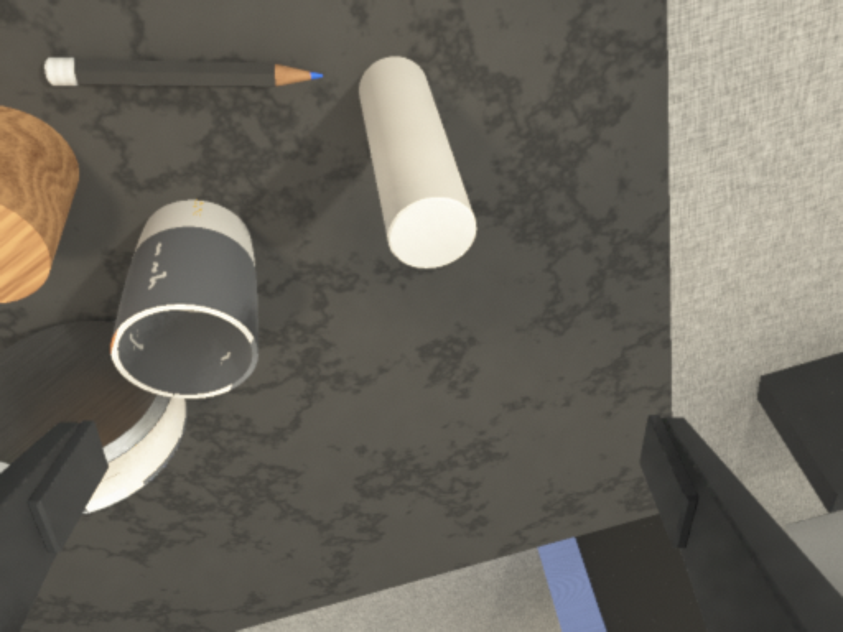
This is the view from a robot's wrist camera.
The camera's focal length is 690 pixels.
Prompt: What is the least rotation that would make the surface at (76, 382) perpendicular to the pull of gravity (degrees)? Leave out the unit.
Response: 90

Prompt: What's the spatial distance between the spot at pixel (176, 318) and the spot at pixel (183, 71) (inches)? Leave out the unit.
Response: 4.1

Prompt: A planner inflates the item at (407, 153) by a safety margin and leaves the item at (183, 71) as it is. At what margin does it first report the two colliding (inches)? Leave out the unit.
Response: 0.6

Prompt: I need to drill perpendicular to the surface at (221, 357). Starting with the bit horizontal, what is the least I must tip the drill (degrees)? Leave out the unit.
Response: 1

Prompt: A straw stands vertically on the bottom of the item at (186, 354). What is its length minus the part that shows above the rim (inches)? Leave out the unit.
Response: 2.5

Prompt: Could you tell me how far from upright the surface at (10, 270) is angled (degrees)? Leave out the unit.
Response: 90

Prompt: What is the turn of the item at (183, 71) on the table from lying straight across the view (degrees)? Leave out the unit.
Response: 5

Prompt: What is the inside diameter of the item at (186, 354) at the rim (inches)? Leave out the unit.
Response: 1.9

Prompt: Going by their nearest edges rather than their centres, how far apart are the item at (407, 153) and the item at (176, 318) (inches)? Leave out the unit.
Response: 2.7

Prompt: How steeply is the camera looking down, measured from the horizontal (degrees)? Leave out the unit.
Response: 44

